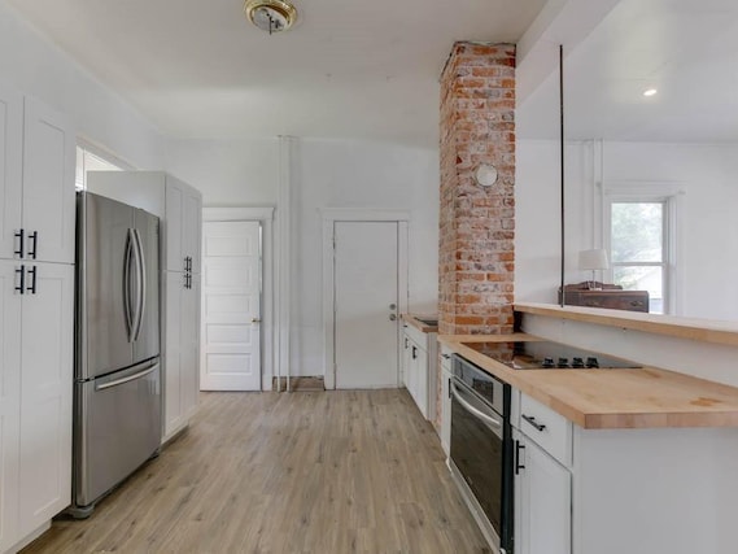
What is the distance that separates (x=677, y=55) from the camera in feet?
9.46

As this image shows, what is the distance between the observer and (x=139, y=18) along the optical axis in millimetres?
2461

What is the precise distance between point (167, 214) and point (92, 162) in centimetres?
116

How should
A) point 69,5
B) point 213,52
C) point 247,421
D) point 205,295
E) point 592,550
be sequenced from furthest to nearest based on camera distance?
point 205,295
point 247,421
point 213,52
point 69,5
point 592,550

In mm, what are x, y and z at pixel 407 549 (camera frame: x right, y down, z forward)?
(188, 1324, 1871)

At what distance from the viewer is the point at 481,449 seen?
5.98 ft

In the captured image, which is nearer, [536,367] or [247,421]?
[536,367]

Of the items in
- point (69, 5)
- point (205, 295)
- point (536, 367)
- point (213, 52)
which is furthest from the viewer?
point (205, 295)

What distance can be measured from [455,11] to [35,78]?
281cm

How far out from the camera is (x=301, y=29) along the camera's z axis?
2.55 metres

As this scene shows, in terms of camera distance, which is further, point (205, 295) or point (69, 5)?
point (205, 295)

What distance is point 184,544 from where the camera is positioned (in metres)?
1.91

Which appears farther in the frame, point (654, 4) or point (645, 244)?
point (645, 244)

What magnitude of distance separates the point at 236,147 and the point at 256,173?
1.29 ft

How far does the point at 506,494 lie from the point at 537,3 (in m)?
2.68

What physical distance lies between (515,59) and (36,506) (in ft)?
12.7

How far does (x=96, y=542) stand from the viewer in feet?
6.35

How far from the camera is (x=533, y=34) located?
249 cm

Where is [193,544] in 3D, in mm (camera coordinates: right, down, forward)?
(-874, 1332, 1908)

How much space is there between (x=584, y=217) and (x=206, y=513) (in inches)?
191

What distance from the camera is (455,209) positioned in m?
2.72

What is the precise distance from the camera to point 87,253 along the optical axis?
2159mm

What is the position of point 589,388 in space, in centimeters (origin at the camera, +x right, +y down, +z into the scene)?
(74, 37, 130)
